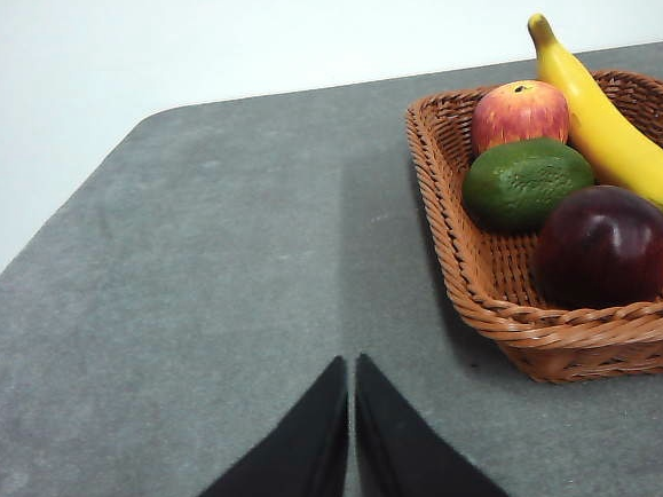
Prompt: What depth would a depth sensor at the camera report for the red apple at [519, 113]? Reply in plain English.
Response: The range from the camera to the red apple at [519, 113] is 13.9 inches.

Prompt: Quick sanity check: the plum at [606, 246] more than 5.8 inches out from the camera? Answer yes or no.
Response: yes

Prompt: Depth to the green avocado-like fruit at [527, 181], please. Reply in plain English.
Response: From the viewpoint of this photo, the green avocado-like fruit at [527, 181] is 12.1 inches away.

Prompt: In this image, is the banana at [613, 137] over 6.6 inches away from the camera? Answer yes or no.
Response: yes

